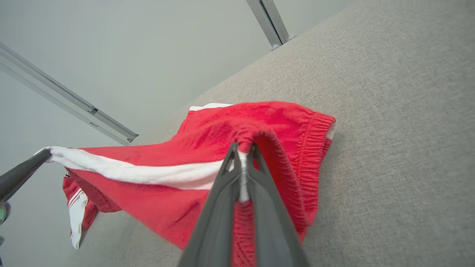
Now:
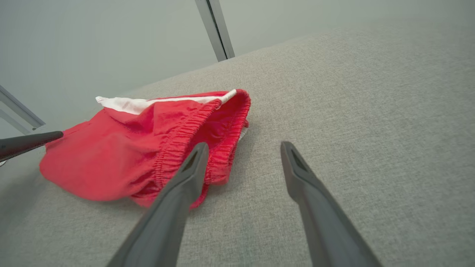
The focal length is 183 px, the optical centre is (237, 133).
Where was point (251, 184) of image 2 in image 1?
[363, 187]
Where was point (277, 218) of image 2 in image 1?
[407, 225]
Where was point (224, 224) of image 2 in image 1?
[341, 230]
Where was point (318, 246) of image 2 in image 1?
on the gripper
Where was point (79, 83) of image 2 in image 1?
[154, 95]
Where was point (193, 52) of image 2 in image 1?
[245, 42]
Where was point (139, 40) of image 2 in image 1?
[194, 44]
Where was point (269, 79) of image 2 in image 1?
[352, 57]
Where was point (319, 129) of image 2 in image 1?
[442, 112]
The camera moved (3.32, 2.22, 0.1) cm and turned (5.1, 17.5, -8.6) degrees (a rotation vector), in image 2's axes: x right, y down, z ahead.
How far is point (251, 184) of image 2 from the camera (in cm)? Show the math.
Same point in image 1: (363, 187)
Lens distortion: small
Without the rotation = (363, 187) rotated by (-5.1, -17.5, 8.6) degrees = (287, 209)
Parallax in x = 287 − 251 = 36 px
Pixels from centre = 287 − 237 = 50 px
Depth = (focal length × move right − pixels from centre × move ahead) ÷ parallax = (183 × 3.32 − 50 × 0.1) ÷ 36 = (607.56 − 5) ÷ 36 = 602.56 ÷ 36 = 16.7 cm
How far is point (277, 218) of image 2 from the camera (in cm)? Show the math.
Same point in image 1: (407, 225)
Lens distortion: too large to triangulate
Estimated depth ≈ 13.7 cm
